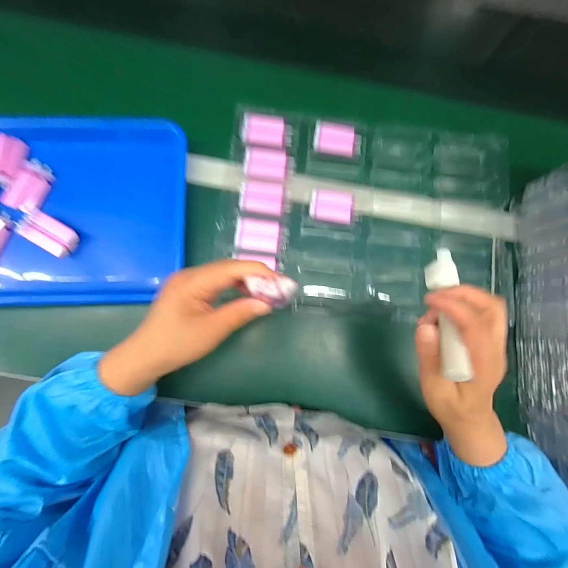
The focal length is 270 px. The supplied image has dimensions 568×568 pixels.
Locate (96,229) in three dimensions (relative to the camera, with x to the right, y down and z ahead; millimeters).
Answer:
(-261, -76, 377)

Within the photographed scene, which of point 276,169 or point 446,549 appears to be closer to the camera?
point 446,549

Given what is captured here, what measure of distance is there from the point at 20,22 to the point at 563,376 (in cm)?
248.0

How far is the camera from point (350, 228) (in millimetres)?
389

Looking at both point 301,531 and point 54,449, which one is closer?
point 301,531

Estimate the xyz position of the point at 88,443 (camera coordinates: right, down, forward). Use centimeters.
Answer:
(-17.6, 14.4, 24.4)

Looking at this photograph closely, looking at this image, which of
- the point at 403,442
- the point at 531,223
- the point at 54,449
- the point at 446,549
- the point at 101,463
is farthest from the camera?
the point at 531,223

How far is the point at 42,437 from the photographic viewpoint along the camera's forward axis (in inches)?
8.78

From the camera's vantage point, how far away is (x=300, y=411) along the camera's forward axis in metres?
0.31

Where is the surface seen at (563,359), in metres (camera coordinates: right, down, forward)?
(0.328, 0.089, 0.318)

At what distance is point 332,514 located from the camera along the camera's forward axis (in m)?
0.20

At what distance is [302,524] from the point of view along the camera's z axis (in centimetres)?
19.5

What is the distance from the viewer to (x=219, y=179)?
385 mm

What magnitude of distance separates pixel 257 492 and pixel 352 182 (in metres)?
0.38

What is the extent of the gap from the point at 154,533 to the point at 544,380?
44.2 centimetres

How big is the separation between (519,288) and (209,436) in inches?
17.81

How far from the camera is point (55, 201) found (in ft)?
1.23

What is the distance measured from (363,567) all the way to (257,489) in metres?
0.09

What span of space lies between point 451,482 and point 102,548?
12.61 inches

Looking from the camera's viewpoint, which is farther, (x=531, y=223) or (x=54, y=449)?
(x=531, y=223)

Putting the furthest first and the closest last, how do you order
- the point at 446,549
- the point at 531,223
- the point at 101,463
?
the point at 531,223, the point at 101,463, the point at 446,549

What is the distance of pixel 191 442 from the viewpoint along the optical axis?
0.23m

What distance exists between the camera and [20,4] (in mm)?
1356
